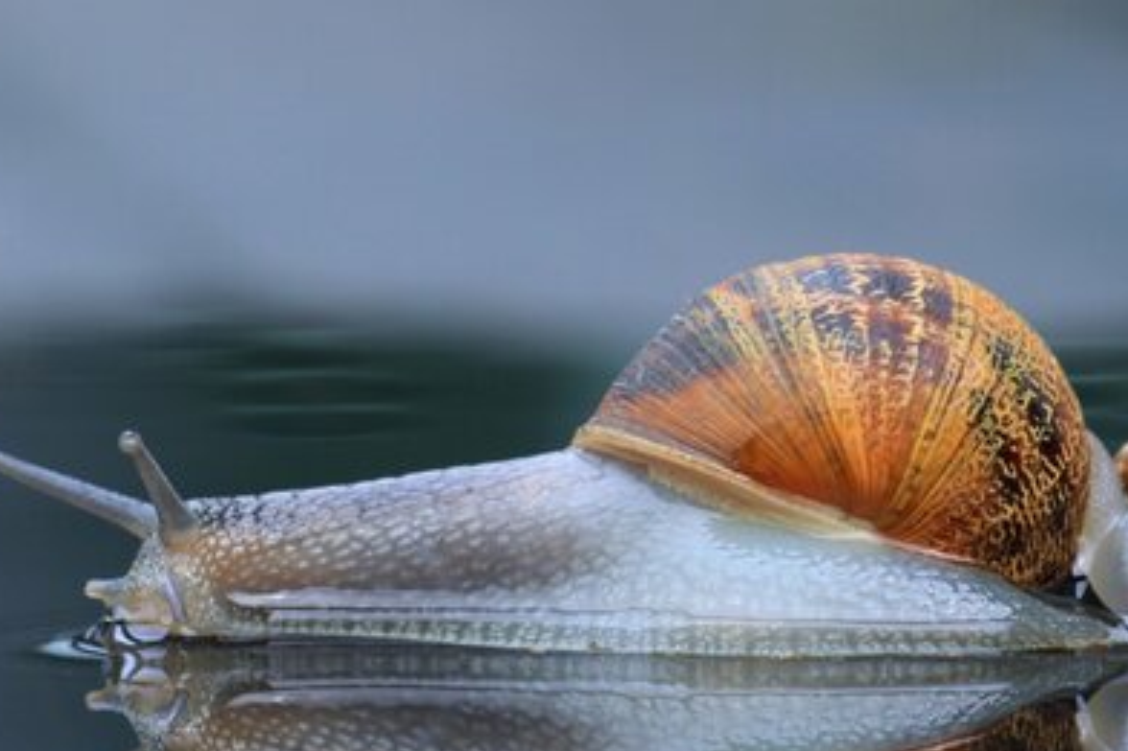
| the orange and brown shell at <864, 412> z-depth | 0.294 m |
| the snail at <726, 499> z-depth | 0.298 m |
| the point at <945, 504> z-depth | 0.296 m |
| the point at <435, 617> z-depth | 0.298 m |
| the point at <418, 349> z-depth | 0.392 m |
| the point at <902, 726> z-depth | 0.278 m |
